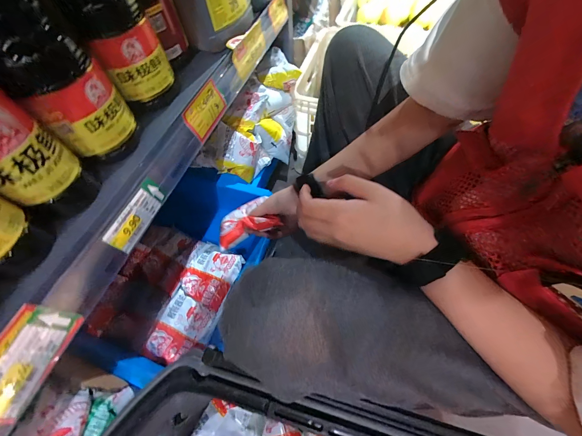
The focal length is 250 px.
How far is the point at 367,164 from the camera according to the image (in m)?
0.36

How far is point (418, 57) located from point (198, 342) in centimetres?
57.4

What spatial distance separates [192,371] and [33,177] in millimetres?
252

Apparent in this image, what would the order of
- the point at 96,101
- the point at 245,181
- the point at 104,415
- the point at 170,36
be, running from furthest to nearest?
1. the point at 245,181
2. the point at 170,36
3. the point at 104,415
4. the point at 96,101

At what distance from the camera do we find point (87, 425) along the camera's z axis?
12.74 inches

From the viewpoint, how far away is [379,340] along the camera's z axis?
7.98 inches

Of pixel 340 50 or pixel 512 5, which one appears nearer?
pixel 512 5

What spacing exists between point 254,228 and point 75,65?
28.2 cm

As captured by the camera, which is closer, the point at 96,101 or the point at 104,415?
the point at 96,101

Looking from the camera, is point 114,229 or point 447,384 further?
point 114,229

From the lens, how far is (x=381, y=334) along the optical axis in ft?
0.67

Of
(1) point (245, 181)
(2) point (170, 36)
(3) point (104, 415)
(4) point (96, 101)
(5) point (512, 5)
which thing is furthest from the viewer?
(1) point (245, 181)

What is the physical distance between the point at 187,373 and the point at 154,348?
0.900 ft

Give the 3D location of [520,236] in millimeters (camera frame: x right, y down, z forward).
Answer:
(219, 18, 242)

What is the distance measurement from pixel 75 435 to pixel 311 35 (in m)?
0.96

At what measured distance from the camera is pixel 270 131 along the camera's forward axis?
60.1 centimetres

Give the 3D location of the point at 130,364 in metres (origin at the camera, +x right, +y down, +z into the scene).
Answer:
(-0.261, 0.240, 0.413)

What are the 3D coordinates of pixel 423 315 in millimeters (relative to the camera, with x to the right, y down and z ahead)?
(115, 84, 221)

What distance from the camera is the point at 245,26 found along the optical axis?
1.610 ft

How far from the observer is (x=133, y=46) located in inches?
12.49

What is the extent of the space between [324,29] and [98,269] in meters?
0.87

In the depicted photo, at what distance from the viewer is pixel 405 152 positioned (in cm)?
35.5

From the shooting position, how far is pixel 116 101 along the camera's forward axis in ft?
1.03
